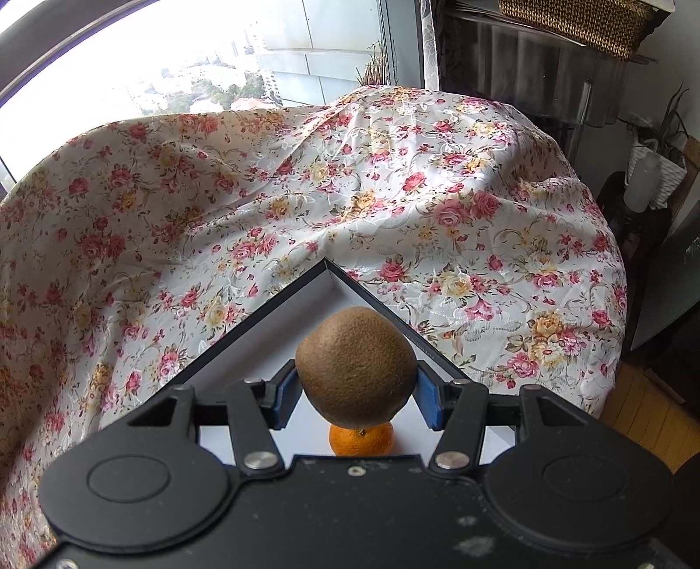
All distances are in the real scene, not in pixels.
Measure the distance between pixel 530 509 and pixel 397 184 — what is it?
1.080 ft

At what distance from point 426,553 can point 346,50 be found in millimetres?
2924

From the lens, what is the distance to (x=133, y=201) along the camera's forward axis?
315 millimetres

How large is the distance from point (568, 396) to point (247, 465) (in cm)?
25.2

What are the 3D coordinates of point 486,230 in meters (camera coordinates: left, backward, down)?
(-0.116, -0.279, -0.051)

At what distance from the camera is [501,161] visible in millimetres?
286

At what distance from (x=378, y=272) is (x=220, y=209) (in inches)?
9.36

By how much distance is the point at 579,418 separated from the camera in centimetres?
6.3

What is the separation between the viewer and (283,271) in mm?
313

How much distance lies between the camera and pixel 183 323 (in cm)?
30.8

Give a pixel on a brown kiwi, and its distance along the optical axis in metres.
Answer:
(355, 366), 0.106 metres

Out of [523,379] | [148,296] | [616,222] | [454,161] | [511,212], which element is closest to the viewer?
[523,379]

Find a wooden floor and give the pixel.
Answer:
(639, 407)

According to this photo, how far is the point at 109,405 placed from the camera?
10.28 inches

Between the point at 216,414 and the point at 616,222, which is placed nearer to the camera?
the point at 216,414

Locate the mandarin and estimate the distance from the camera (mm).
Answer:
(361, 440), 190 mm

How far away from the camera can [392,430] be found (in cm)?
20.3

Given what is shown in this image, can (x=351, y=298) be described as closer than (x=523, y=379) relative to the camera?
No

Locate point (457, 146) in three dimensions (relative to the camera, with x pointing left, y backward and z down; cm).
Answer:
(-11.2, -33.4, -15.9)

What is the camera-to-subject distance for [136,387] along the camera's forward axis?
268 millimetres
